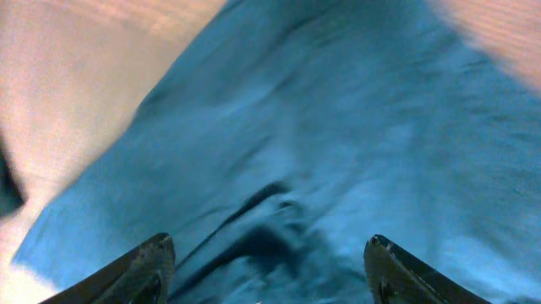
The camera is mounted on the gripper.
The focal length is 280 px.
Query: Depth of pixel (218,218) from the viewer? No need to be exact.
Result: 12 in
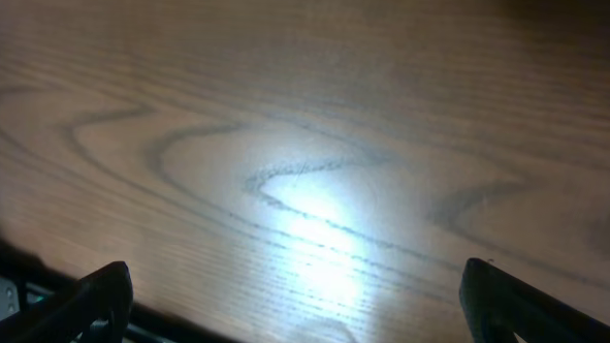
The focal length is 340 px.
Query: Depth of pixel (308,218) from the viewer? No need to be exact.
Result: 10 in
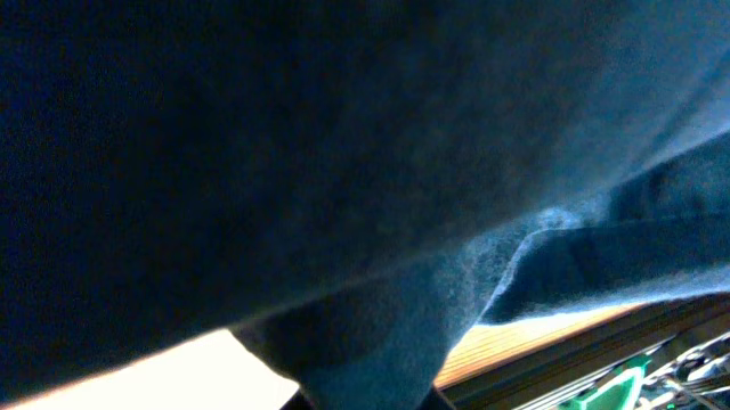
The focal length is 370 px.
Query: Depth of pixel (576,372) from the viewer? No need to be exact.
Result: 7 in
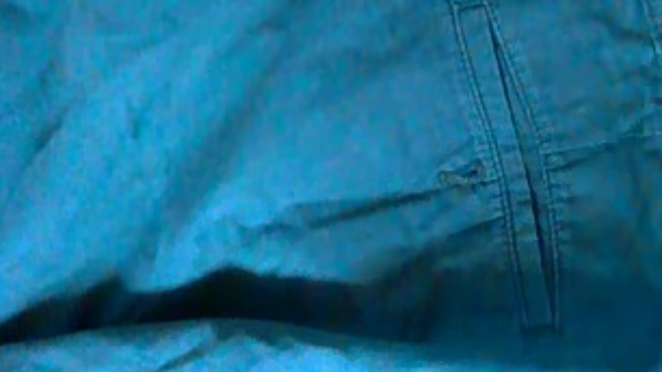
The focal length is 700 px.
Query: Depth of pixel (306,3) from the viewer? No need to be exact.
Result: 12 in
